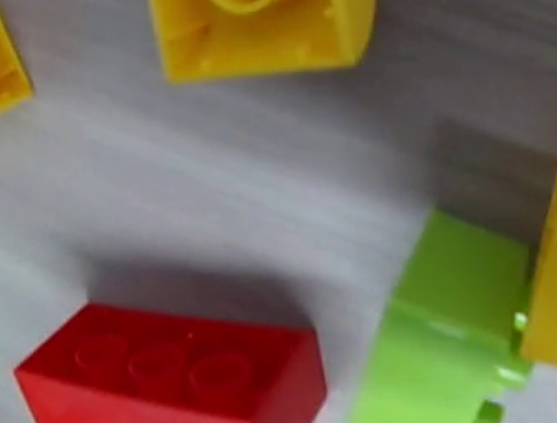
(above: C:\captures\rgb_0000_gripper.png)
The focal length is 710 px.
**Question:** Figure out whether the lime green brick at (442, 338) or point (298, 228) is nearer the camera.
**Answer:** The lime green brick at (442, 338)

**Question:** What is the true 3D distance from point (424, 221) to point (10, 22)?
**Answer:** 3.9 inches

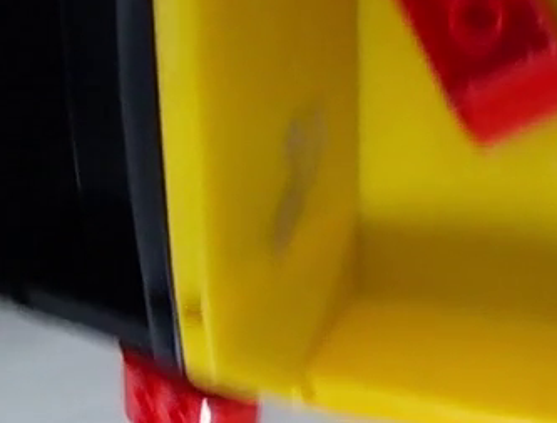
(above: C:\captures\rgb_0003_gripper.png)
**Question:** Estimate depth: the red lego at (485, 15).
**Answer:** 6.2 inches

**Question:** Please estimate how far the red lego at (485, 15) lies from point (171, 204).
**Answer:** 3.3 inches

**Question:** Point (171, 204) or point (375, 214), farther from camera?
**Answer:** Point (375, 214)

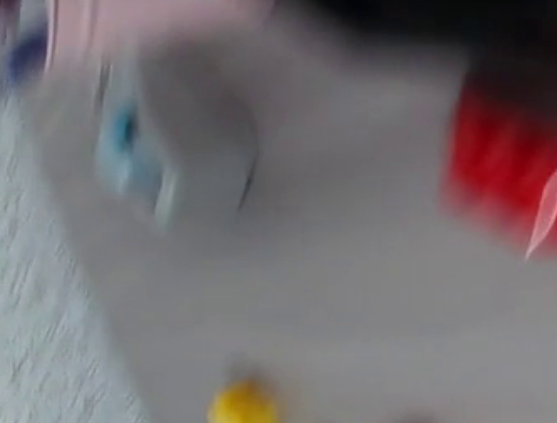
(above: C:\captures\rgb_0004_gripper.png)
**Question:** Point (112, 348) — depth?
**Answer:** 29.4 inches

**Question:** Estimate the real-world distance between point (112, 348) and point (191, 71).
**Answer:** 17.5 inches

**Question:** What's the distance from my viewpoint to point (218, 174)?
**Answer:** 14.6 inches

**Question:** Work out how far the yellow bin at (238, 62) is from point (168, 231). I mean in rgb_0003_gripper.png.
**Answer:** 1.5 inches

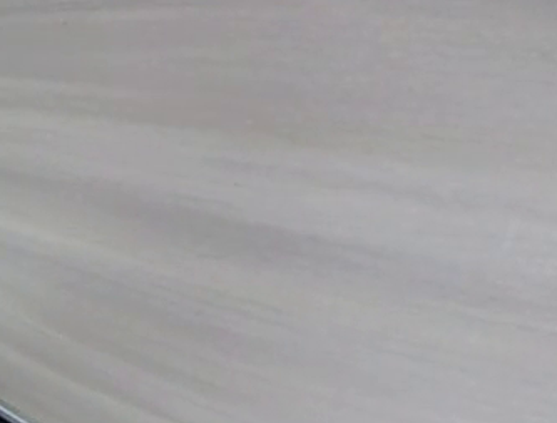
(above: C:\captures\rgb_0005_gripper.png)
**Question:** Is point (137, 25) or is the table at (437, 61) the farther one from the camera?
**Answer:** Point (137, 25)

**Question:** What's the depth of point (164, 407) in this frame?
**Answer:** 11.5 inches

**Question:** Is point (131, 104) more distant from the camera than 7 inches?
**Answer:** Yes

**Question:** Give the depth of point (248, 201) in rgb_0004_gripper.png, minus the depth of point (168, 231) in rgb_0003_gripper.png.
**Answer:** 9.7 inches

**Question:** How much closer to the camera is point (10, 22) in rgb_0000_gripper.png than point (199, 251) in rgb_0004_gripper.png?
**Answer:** 12.9 inches

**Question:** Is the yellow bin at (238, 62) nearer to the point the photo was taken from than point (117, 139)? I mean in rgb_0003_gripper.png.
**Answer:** Yes

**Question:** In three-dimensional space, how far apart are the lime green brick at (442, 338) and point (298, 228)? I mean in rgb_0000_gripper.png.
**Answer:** 1.8 inches

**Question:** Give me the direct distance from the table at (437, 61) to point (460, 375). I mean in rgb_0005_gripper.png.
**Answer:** 3.7 inches

